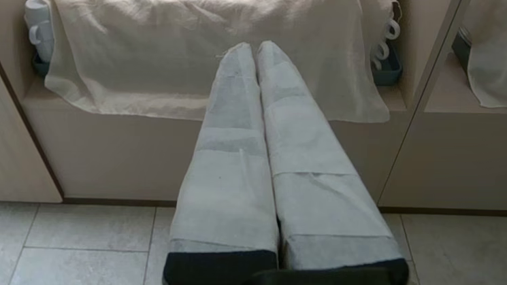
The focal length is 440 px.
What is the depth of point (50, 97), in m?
0.96
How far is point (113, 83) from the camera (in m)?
0.95
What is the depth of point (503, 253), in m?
1.10
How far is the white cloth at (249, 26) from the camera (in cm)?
89.1
